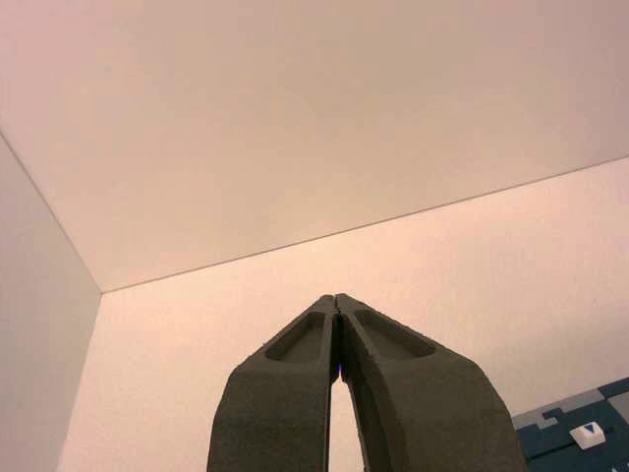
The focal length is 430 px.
range to the surface at (131, 144) (centimeters)	49.7
depth at the surface at (496, 302) (centimeters)	48.9
the surface at (604, 380) distance from viewpoint (centimeters)	40.0
the surface at (334, 257) depth (from camera) (centimeters)	58.5
range the surface at (131, 144) to the surface at (469, 112) (centimeters)	43.3
depth reading for the surface at (469, 112) (centimeters)	57.1
